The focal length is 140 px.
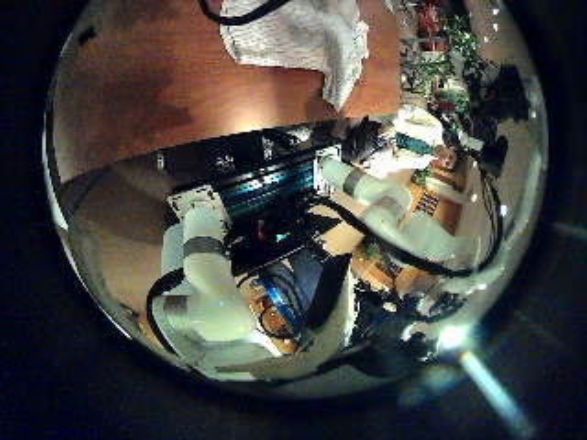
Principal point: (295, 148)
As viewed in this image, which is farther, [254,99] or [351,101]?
[351,101]

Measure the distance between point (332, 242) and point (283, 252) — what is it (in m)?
2.79

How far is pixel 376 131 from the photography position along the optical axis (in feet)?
3.01

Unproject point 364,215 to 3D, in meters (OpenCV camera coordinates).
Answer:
(0.162, 0.159, 0.288)

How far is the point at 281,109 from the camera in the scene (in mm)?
314

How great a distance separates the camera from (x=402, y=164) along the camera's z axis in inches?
37.87

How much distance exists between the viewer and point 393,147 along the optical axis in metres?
0.98

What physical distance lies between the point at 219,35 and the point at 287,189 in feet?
1.51

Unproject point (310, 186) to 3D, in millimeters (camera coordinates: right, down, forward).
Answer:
(58, 144, 518)

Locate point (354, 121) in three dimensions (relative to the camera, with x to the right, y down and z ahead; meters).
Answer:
(0.749, -0.335, 1.656)

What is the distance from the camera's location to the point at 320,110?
375 mm

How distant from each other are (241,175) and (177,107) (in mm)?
232

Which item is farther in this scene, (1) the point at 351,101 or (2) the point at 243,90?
(1) the point at 351,101

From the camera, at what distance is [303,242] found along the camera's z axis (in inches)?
12.70

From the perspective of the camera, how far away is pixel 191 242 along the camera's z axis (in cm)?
18.8

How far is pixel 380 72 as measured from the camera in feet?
1.60

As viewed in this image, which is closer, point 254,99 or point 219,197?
point 254,99

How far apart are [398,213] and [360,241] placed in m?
4.54

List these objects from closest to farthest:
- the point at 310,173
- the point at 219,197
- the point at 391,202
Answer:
1. the point at 391,202
2. the point at 219,197
3. the point at 310,173

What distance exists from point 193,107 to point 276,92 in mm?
174

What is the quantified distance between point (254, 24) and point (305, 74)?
166mm

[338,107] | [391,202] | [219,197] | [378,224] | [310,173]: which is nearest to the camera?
[378,224]

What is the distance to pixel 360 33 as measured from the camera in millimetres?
355
